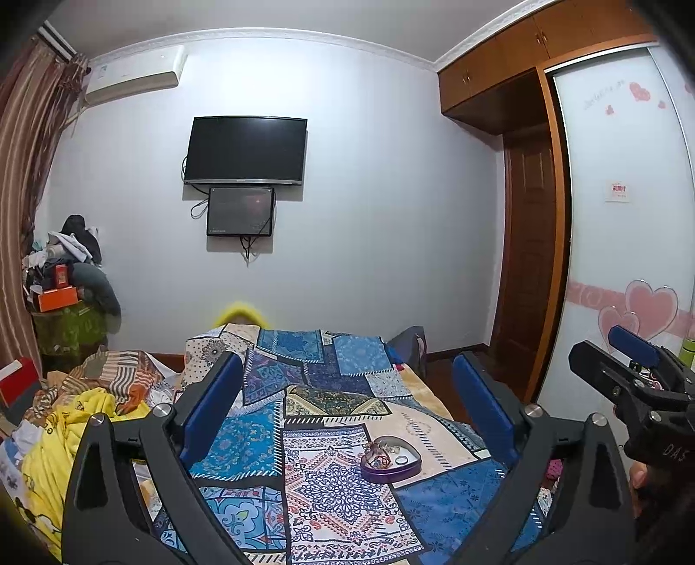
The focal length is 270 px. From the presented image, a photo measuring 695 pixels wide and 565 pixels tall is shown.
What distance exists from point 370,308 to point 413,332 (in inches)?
13.28

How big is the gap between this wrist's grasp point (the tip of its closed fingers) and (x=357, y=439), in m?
0.432

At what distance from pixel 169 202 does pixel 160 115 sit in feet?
2.119

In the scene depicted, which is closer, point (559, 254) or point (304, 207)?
point (559, 254)

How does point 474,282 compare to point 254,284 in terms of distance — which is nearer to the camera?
point 254,284

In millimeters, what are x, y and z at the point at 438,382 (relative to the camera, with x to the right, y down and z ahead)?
(645, 736, 1746)

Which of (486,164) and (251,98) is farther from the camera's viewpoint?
(486,164)

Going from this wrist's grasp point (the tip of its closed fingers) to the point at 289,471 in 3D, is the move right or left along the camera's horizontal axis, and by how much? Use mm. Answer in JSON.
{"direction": "left", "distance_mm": 98}

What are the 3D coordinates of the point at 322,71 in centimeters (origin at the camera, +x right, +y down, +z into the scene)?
(-17.8, -147.0, 145.4)

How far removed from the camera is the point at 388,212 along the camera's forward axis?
176.0 centimetres

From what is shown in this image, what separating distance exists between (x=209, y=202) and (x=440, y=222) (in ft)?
5.225

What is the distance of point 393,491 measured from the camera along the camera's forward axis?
1.042ft

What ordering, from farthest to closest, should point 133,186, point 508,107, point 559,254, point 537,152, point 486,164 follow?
point 486,164
point 537,152
point 508,107
point 133,186
point 559,254

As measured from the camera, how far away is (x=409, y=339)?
170.4cm

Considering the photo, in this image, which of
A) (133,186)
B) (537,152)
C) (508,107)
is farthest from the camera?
(537,152)

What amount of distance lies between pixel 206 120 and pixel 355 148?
3.220 feet

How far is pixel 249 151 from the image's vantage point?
1363 millimetres

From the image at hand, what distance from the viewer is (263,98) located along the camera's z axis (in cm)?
138.1

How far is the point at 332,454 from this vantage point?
0.419 meters

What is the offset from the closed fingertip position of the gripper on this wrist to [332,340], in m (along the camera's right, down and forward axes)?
(-0.061, 0.207, 0.917)

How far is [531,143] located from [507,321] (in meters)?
1.534

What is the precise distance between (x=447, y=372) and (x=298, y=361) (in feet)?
4.721

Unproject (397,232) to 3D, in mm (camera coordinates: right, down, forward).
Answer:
(337, -329, 1802)

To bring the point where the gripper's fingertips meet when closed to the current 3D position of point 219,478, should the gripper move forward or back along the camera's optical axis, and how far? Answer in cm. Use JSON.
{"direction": "forward", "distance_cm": 17.5}

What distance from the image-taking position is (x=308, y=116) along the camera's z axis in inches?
58.84

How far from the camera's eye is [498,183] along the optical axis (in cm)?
202.3

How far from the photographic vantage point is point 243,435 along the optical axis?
43.2 centimetres
